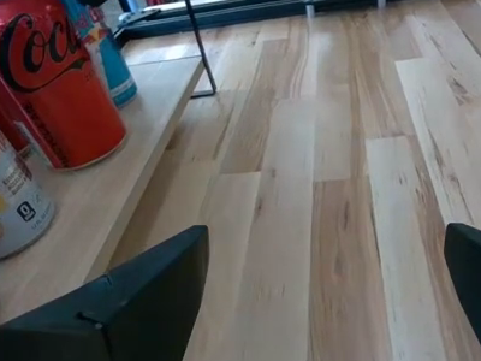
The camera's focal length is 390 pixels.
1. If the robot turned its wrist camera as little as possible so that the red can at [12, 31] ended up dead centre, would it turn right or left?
left
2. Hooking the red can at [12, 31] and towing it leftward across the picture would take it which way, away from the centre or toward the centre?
away from the centre
